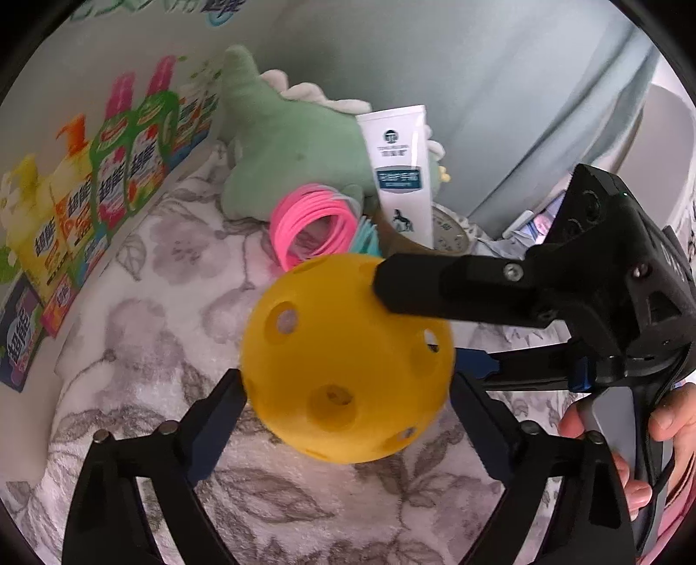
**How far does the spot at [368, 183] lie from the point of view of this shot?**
219 millimetres

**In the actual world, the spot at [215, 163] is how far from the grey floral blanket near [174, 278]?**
176 millimetres

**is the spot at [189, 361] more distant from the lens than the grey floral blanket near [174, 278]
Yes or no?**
no

